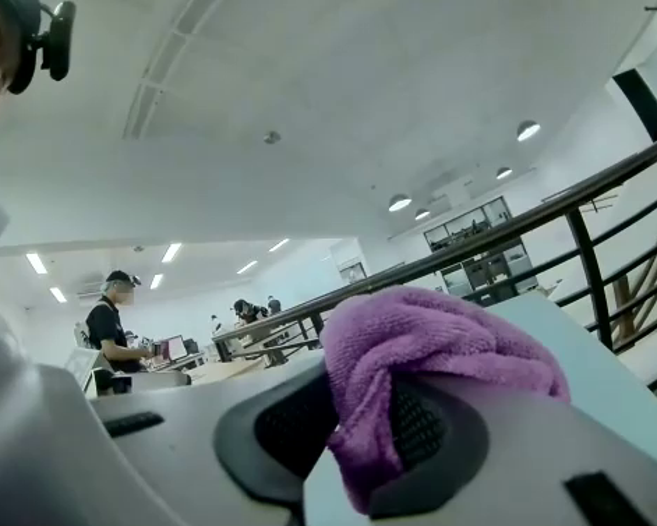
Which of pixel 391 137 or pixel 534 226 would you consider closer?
pixel 534 226

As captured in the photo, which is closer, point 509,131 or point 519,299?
point 519,299

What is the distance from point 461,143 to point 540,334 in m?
4.972

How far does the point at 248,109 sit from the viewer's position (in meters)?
2.289

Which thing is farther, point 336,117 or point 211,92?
point 336,117

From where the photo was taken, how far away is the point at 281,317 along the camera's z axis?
4.853 feet

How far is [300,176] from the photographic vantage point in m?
3.611

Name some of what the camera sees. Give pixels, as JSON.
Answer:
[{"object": "person", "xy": [119, 317]}]

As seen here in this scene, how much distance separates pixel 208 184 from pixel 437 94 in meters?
3.684

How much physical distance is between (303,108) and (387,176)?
2.651m

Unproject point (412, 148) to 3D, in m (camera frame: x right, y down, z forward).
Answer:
(1.680, -2.354, 3.747)

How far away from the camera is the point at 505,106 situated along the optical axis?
101.27 inches

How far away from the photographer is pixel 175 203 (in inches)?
88.30

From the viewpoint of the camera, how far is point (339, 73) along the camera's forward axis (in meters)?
2.106

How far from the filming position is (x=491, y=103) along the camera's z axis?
2564mm

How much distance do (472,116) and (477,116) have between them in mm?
135

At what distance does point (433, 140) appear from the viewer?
355.3 cm

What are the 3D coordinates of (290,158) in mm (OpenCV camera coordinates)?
(-672, -1775, 3360)
